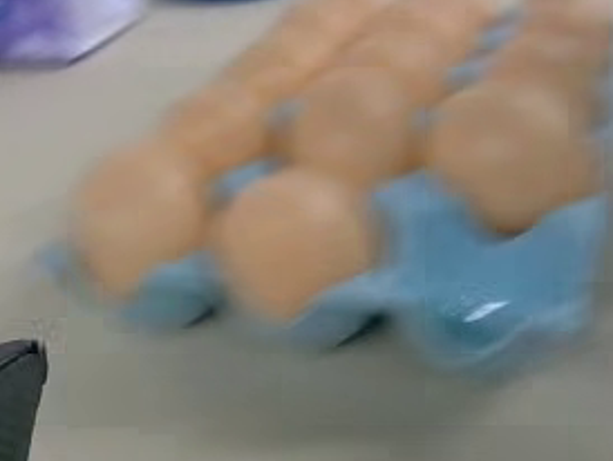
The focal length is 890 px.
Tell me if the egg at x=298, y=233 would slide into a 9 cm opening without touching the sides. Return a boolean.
true
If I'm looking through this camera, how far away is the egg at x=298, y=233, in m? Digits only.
0.20
